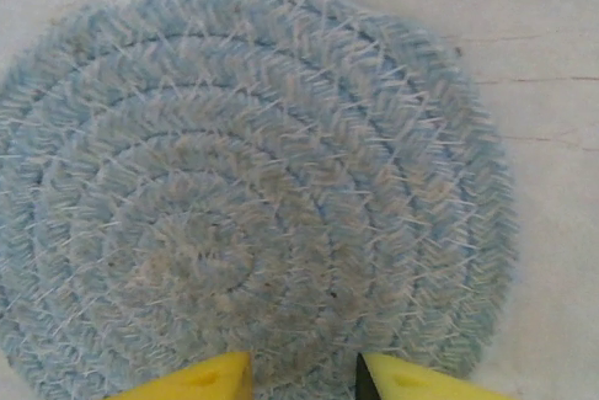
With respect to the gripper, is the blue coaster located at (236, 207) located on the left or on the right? Left.
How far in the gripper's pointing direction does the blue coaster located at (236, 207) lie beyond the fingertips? ~1.0 cm.
